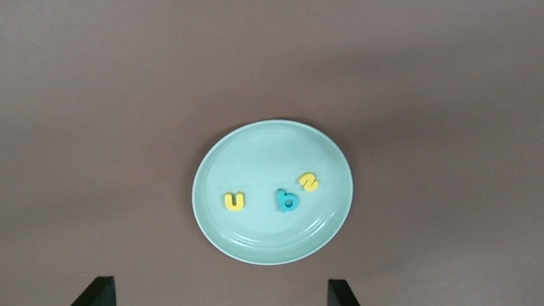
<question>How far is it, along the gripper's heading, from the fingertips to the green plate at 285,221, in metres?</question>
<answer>~0.308 m</answer>
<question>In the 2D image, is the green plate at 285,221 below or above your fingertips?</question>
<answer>above</answer>
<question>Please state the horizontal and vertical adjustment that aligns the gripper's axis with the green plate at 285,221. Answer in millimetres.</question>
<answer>right 62 mm / down 64 mm</answer>
